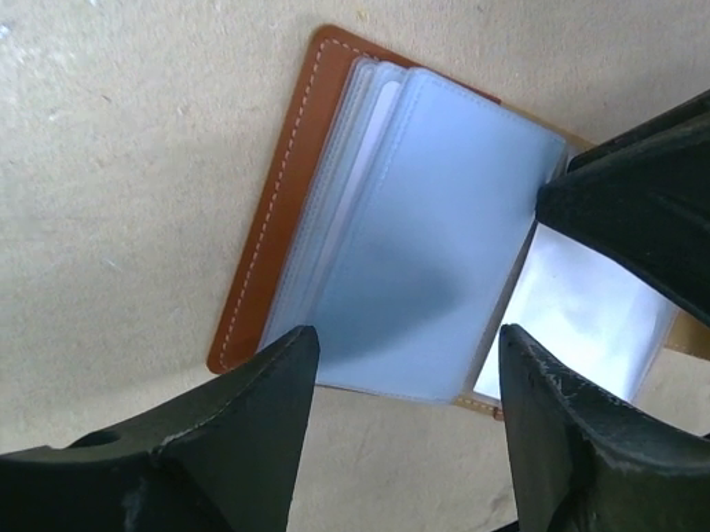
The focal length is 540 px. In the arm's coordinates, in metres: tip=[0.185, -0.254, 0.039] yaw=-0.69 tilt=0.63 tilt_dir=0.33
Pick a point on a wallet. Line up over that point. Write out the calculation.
Wallet: pixel (394, 241)
Where the gripper would land: (392, 317)
Offset right in the image ≈ 0.001 m
Offset up in the image ≈ 0.024 m
Image right, in the arm's axes = (cos(yaw), sin(yaw)) = (cos(-0.69), sin(-0.69)) = (0.771, -0.637)
Image up, in the arm's axes = (-sin(yaw), cos(yaw)) = (0.637, 0.771)
Move = offset right × image right + offset up × image up = 0.001 × (0.771, -0.637) + 0.024 × (0.637, 0.771) = (0.016, 0.018) m
Target = tip + move = (0.185, -0.254) + (0.016, 0.018) = (0.201, -0.236) m
Distance to move = √(0.016² + 0.018²) = 0.024 m
Already lined up (within 0.02 m)? 0.024 ≥ 0.02, so no
